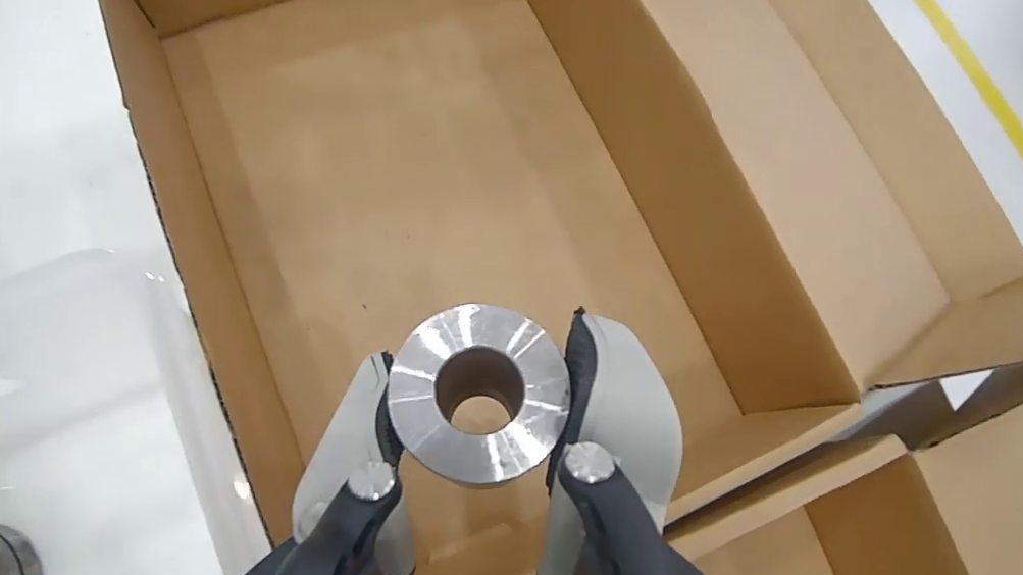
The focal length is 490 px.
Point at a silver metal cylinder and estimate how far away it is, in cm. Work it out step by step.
Location: (439, 358)
Edges: (439, 474), (519, 314)
Span in pixels = sqrt((519 - 439)**2 + (474 - 314)**2) = 179 px
Real span ~ 4.1 cm
Distance from the camera = focal length * real span / span in pixels = 490 * 4.1 / 179 = 11.2 cm
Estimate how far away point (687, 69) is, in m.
0.197
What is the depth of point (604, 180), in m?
0.255
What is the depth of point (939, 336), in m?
0.217
